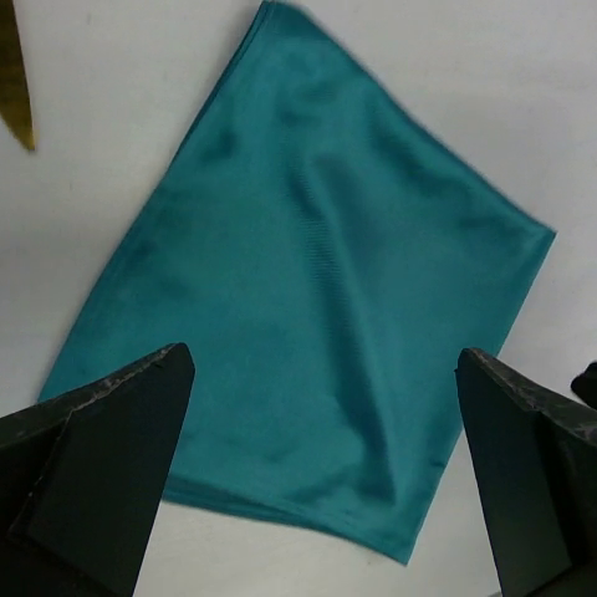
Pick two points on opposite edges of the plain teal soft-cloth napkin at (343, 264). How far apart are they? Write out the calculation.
Real size ~ 24.9 cm
Edges: (201, 506), (423, 131)
Apparent size = sqrt((423 - 201)**2 + (506 - 131)**2) = 436 px
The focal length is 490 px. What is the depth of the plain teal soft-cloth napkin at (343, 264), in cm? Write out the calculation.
Distance from the camera = focal length * real size / apparent size = 490 * 24.9 / 436 = 28.0 cm
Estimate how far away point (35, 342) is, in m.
0.217
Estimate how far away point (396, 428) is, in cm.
31.3
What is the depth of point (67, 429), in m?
0.085
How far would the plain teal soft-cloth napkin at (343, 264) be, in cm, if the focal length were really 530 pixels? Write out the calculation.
Distance from the camera = focal length * real size / apparent size = 530 * 24.9 / 436 = 30.3 cm
